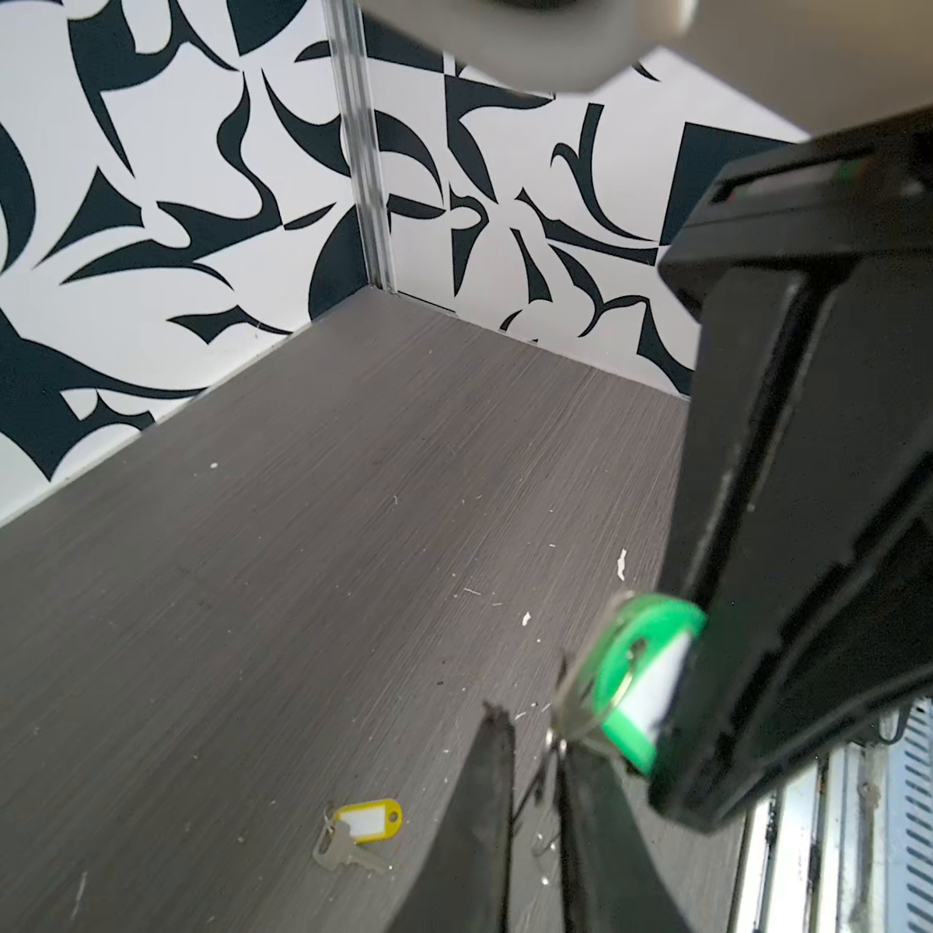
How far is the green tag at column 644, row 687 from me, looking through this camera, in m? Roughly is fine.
0.08
